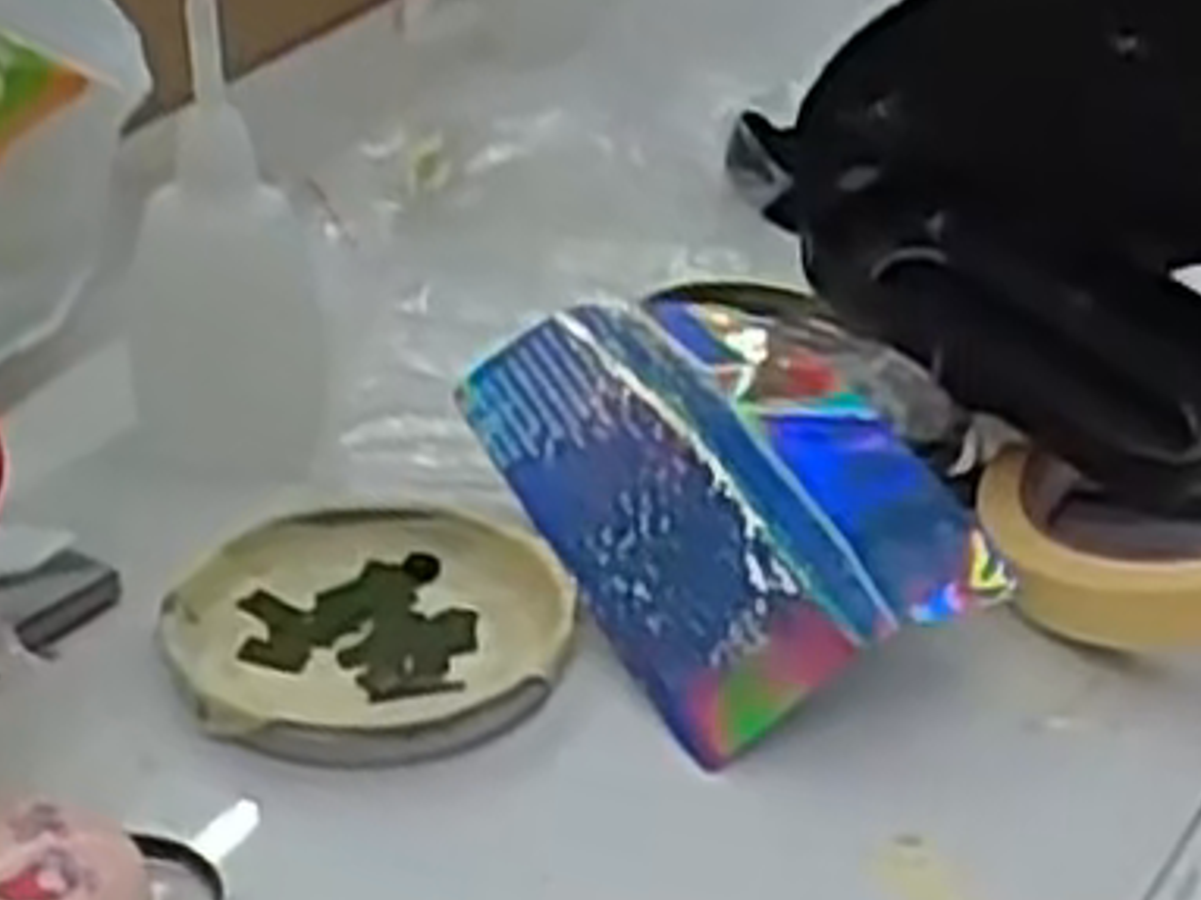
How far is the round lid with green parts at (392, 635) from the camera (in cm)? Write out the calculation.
Endpoints: (158, 635), (574, 635)
Actual size ~ 8.4 cm
Size in pixels = 574 - 158 = 416 px
Focal length ~ 2190 px
Depth = focal length * actual size / size in pixels = 2190 * 8.4 / 416 = 44.2 cm
